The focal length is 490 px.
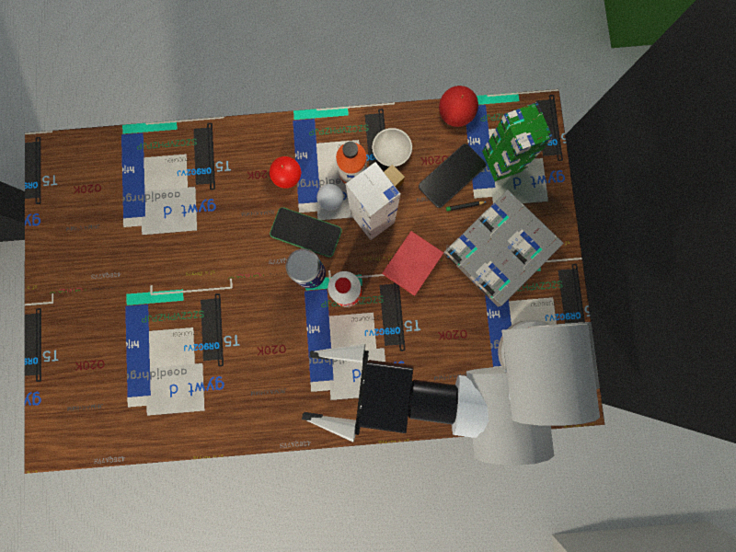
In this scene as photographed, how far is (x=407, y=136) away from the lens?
1057 millimetres

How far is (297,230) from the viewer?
105.0cm

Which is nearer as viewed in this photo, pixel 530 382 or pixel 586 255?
pixel 530 382

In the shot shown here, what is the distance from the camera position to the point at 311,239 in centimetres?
104.8

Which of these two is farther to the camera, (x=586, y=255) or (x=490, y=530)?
(x=490, y=530)

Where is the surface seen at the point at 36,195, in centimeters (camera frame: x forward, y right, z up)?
(107.2, -73.1, 17.7)

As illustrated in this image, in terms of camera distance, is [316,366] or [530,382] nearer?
[530,382]

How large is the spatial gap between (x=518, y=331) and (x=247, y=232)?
2.195ft

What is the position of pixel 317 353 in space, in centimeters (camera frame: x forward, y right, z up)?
(67.3, -6.9, -10.7)

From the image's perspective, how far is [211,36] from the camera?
6.927 feet

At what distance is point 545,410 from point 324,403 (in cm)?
55.5

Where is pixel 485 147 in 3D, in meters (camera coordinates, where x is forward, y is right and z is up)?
(1.049, 0.253, 0.277)

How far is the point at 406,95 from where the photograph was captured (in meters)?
2.073

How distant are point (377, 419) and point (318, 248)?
484 millimetres

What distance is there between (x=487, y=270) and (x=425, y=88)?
52.18 inches

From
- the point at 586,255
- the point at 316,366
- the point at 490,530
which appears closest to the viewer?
the point at 316,366

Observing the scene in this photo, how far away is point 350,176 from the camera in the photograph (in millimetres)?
1004

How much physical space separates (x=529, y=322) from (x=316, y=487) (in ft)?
4.139

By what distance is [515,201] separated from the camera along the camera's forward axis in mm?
1028

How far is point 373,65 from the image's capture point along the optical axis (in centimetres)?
209.0

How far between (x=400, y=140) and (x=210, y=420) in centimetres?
72.5

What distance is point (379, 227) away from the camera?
0.992 meters

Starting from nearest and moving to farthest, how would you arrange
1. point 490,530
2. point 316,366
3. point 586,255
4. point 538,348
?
1. point 538,348
2. point 316,366
3. point 586,255
4. point 490,530
